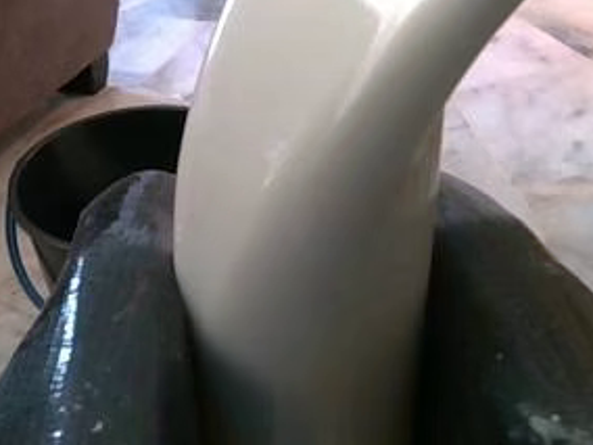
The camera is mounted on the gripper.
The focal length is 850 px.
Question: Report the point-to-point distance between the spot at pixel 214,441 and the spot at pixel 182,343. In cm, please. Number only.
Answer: 1.1

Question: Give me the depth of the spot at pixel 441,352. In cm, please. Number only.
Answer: 7.3

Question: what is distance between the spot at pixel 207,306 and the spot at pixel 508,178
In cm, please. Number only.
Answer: 122.1

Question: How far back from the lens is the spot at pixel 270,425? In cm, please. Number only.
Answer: 7.0

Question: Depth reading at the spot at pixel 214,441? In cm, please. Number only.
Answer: 7.3

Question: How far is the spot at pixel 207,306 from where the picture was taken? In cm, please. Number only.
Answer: 6.6

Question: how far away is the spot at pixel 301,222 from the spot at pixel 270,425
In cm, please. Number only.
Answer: 1.9

